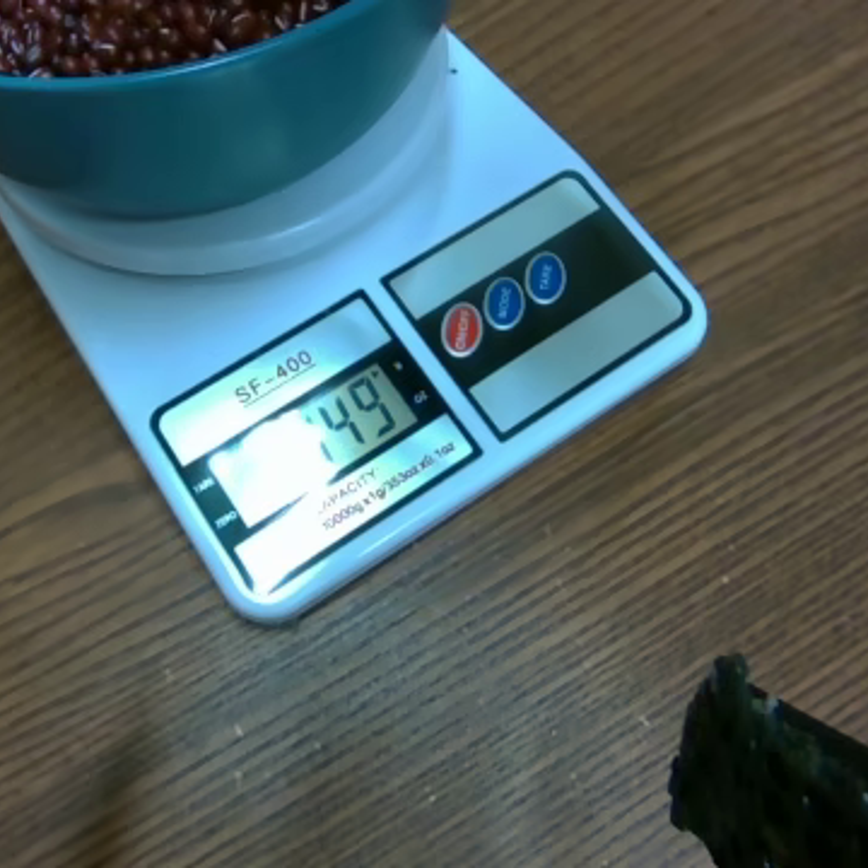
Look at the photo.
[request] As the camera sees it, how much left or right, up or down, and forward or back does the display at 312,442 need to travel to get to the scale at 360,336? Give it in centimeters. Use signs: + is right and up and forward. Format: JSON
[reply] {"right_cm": 1.3, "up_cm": 2.8, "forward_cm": 0.9}
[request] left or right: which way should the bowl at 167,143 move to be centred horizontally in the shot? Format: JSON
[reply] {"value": "right"}
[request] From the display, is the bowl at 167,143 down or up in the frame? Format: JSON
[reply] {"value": "up"}
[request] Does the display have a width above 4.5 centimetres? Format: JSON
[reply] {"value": false}
